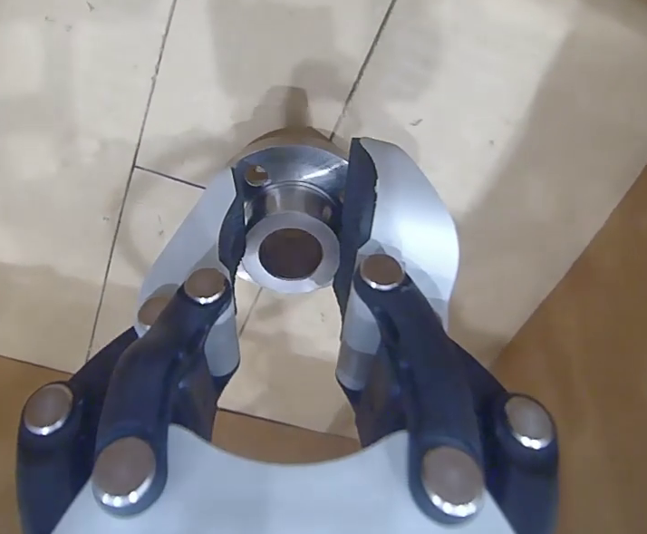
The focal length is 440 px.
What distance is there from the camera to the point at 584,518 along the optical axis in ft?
0.507

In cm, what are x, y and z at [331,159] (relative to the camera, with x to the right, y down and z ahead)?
(0.1, -3.0, 11.9)

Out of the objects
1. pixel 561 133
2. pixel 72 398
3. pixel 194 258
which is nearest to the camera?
pixel 72 398

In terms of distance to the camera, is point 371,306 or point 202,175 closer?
point 371,306

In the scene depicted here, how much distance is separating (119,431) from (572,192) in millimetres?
162

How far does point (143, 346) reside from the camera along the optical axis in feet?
0.256

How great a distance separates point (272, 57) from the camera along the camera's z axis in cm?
12.7

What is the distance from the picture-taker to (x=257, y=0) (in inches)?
4.60

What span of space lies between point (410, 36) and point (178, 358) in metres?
0.111

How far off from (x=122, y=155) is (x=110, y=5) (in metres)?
0.049

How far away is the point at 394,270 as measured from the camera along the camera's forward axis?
9.3cm

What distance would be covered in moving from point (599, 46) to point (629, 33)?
1.0cm

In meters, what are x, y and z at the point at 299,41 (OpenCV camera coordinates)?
(-0.008, -0.069, 0.125)

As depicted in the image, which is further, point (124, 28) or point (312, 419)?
point (312, 419)

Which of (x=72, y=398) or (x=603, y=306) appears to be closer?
(x=72, y=398)

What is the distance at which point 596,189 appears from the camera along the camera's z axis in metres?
0.161

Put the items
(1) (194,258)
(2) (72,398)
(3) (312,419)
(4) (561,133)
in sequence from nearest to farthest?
(2) (72,398) → (1) (194,258) → (4) (561,133) → (3) (312,419)

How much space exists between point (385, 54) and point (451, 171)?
4.9 cm

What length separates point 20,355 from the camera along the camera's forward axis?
0.194 meters

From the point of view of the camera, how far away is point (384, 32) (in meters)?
0.124

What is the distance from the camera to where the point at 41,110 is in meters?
0.132

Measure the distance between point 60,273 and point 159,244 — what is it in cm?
4.3

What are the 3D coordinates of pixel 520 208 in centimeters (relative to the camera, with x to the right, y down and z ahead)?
(7.3, -2.2, 16.5)
